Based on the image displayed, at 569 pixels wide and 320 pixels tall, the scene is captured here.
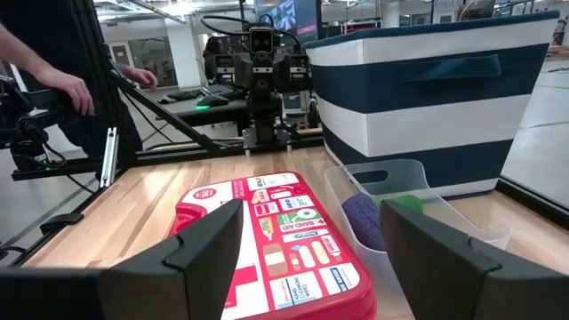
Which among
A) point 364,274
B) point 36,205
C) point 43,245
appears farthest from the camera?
point 36,205

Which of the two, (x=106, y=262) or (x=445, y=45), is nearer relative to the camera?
(x=445, y=45)

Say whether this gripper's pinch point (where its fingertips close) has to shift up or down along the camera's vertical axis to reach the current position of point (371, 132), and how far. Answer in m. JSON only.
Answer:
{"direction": "up", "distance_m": 0.060}

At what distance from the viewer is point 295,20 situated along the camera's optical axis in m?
1.18

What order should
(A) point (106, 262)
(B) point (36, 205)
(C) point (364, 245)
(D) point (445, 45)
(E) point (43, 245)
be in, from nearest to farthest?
(C) point (364, 245) < (D) point (445, 45) < (A) point (106, 262) < (E) point (43, 245) < (B) point (36, 205)

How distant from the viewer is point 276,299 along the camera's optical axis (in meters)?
0.20

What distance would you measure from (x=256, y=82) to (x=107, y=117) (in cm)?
39.7

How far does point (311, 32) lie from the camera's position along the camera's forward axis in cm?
110.9

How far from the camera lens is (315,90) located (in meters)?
0.62

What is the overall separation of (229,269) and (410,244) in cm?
5.5

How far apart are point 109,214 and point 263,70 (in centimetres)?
39.1

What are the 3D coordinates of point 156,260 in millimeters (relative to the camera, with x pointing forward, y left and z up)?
(61, 27, -21)

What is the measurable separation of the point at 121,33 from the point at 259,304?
18.686ft

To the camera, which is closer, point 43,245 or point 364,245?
point 364,245

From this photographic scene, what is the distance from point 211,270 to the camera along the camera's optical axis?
0.239 ft

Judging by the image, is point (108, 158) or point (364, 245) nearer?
point (364, 245)

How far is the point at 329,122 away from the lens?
0.57 metres

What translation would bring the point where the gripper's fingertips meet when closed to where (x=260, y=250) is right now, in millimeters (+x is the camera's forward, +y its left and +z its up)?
(142, 32, -59)

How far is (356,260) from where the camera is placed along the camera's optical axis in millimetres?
230

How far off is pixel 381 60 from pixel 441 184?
0.22m

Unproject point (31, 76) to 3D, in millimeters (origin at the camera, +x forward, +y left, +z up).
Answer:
(715, 634, 212)

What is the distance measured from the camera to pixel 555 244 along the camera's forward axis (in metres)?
0.35

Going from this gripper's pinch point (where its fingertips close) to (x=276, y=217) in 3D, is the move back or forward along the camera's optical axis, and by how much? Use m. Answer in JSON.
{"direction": "forward", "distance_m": 0.189}

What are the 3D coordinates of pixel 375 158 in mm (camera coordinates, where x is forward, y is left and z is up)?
(419, -132, 4)

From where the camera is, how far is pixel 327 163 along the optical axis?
0.66 metres

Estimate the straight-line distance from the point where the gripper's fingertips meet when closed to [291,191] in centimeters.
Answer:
24.2

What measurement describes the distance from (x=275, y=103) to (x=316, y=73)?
183 mm
